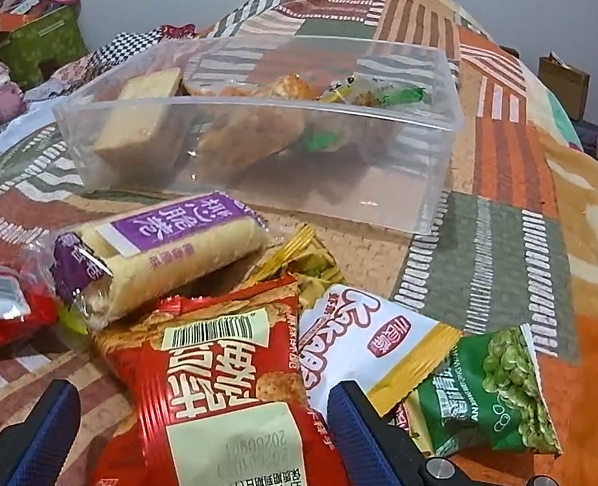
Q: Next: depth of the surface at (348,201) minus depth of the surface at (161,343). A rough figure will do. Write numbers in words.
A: Eleven centimetres
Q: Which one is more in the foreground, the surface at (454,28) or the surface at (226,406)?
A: The surface at (226,406)
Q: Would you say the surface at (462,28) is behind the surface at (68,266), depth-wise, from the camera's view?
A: Yes
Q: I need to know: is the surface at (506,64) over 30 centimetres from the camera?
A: Yes
